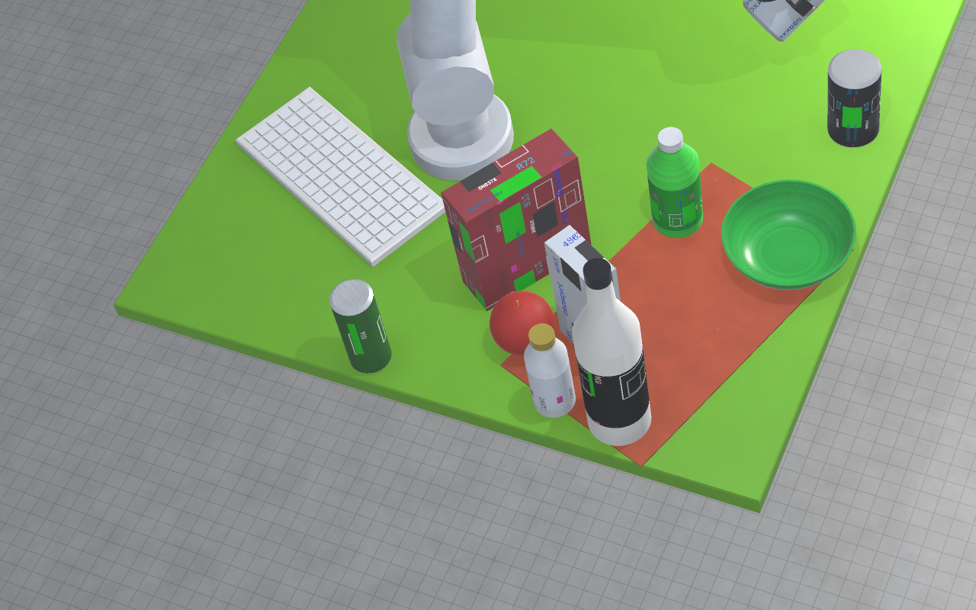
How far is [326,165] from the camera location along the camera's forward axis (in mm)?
2589

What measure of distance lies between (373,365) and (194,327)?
25.7 cm

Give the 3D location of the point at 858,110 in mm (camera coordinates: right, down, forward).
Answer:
(465, -244, 2445)

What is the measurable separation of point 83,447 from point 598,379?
63.38 inches

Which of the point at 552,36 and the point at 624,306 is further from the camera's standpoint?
the point at 552,36

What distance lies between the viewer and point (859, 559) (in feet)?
10.48

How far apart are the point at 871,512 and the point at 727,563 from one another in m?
0.26

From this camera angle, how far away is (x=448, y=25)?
237.0 centimetres

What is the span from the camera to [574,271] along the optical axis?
7.299 feet

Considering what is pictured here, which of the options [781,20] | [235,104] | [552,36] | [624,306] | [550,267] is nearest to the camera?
[624,306]

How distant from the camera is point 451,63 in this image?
94.79 inches

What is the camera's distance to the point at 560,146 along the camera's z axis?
2.34 meters

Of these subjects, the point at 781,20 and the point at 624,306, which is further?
the point at 781,20

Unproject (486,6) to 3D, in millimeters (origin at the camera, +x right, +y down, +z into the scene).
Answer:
(-3, -421, 2743)

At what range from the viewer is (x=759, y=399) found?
2.31 metres

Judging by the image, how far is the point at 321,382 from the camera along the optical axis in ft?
11.63

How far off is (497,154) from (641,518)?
0.96 meters
